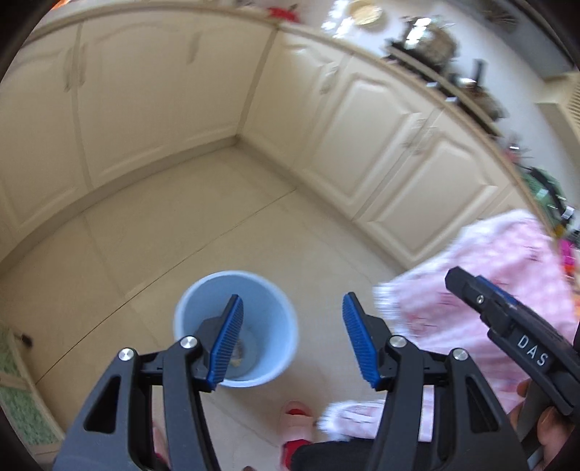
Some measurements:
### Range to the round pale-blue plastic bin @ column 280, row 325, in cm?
49.2

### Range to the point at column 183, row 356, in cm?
6.7

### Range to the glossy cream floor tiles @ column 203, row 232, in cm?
80.6

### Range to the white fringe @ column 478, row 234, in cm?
28.4

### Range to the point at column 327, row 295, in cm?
83.9

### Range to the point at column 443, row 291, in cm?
27.4

